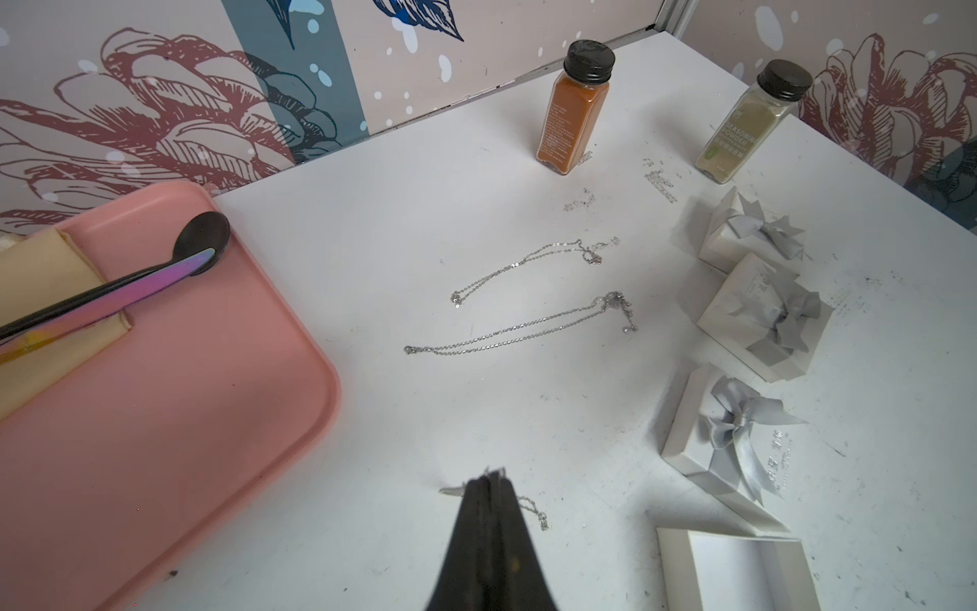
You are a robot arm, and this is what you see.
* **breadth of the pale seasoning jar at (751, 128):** 4 cm
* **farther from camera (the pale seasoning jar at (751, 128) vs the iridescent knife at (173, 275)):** the pale seasoning jar
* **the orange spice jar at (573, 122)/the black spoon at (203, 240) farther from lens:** the orange spice jar
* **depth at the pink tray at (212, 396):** 23 cm
